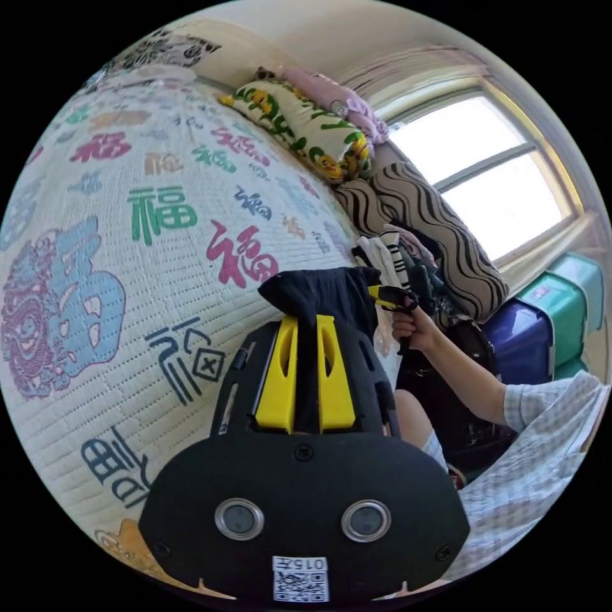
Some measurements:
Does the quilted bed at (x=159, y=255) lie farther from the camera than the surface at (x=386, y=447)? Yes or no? yes
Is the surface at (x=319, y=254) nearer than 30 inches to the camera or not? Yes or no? yes
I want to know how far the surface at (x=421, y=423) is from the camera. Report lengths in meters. around 0.386 meters
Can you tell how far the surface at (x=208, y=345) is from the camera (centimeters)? around 17.3 centimeters
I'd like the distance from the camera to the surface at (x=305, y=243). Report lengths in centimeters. around 40.7 centimeters
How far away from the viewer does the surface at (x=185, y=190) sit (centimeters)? around 20.7 centimeters
